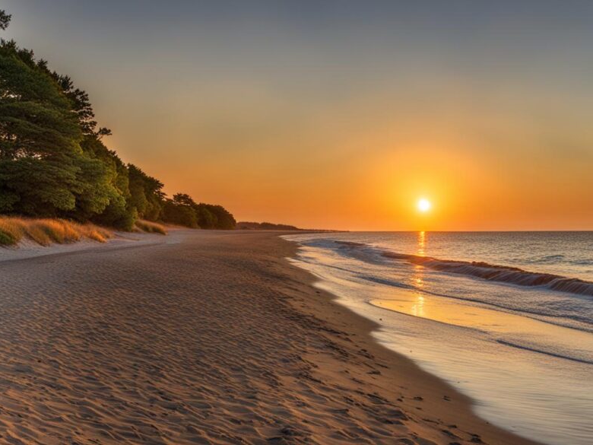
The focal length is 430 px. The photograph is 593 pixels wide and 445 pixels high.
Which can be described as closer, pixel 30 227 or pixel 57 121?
pixel 30 227

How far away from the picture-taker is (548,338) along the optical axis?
11.1 meters

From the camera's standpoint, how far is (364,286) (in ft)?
65.3

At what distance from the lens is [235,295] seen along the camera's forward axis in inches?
512

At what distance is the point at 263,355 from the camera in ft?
23.7

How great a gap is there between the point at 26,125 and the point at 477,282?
34.5m

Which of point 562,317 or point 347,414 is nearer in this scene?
point 347,414

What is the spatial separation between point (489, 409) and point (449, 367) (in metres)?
2.04

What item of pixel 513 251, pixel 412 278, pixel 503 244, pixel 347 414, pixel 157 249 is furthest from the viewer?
pixel 503 244

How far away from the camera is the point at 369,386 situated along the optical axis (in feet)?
20.9

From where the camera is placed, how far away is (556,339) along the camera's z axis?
1109cm

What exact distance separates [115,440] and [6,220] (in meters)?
27.0

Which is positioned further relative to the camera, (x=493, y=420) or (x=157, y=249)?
(x=157, y=249)

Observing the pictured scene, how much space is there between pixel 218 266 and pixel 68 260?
22.7ft

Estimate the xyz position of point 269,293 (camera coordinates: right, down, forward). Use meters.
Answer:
(-0.91, 2.34, 14.20)

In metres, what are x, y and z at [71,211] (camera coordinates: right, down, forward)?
(-21.22, -1.00, 39.71)

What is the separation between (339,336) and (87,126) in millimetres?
53537

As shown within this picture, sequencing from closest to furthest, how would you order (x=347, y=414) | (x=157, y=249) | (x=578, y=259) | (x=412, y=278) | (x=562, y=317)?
(x=347, y=414) → (x=562, y=317) → (x=412, y=278) → (x=157, y=249) → (x=578, y=259)

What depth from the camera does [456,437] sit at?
196 inches

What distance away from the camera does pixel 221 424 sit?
14.7 feet

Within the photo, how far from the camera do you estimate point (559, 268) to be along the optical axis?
31.9 m

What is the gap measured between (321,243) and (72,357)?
6741 centimetres

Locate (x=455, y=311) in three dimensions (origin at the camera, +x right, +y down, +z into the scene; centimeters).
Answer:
(530, 298, 1464)
